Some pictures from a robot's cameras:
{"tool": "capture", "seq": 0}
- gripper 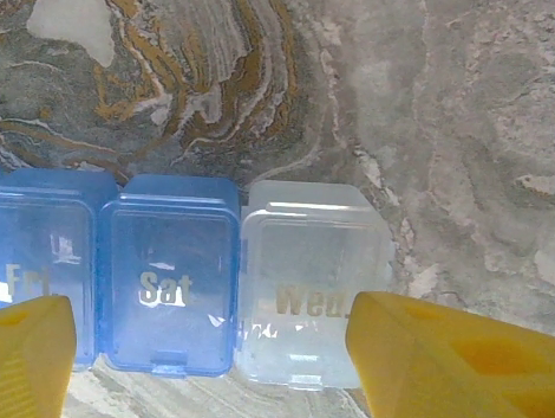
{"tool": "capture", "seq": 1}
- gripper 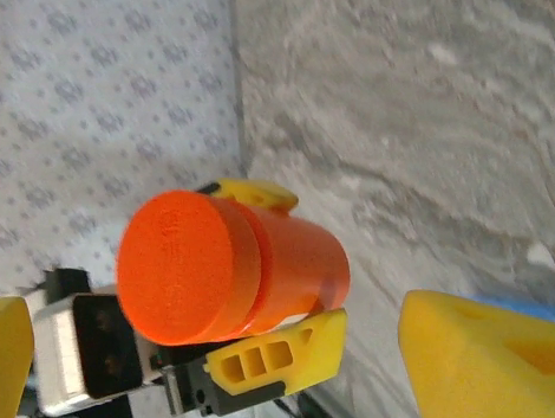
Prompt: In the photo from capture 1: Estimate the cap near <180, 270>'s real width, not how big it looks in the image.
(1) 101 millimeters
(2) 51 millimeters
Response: (2) 51 millimeters

